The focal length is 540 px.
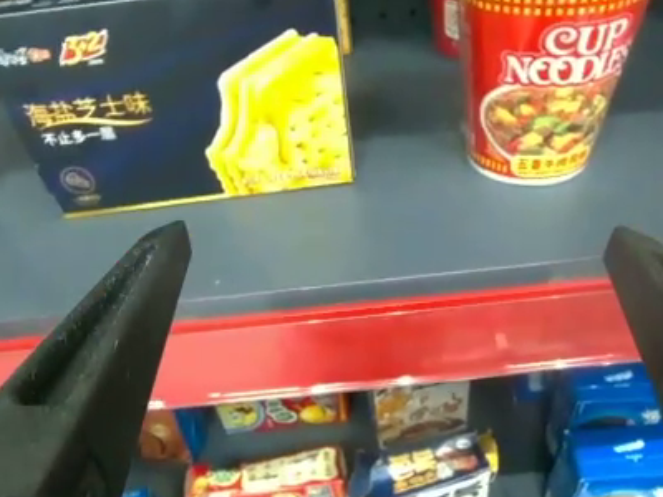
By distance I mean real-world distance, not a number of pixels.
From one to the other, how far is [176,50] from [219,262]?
0.09 m

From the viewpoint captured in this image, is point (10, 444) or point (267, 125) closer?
point (10, 444)

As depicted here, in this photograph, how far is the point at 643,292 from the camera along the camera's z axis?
0.353ft

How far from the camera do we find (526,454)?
57.6 centimetres

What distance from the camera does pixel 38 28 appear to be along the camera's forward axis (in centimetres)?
23.1

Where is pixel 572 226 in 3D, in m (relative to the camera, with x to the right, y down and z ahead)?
(0.112, -0.010, 0.247)

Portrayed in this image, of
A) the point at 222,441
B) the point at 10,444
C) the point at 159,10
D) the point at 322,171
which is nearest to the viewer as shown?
the point at 10,444

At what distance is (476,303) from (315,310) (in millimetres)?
68

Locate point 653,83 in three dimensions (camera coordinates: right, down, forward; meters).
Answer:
(0.209, -0.107, 0.346)

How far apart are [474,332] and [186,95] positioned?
0.539ft

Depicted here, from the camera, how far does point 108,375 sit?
0.09m

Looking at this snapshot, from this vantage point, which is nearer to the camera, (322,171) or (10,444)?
(10,444)

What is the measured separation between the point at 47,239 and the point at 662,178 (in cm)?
31.4

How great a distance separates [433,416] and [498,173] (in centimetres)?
37.8

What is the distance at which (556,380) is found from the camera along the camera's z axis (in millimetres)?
528

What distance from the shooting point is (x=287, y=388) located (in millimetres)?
235

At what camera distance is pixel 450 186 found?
279 millimetres

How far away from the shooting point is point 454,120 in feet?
1.08

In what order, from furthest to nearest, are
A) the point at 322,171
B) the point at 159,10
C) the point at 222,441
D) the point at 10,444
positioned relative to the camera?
the point at 222,441 → the point at 322,171 → the point at 159,10 → the point at 10,444

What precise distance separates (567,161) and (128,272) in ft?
0.75

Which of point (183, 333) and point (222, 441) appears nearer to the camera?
point (183, 333)

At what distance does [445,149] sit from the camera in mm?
305

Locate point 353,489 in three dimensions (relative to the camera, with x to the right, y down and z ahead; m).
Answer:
(0.018, 0.187, 0.413)
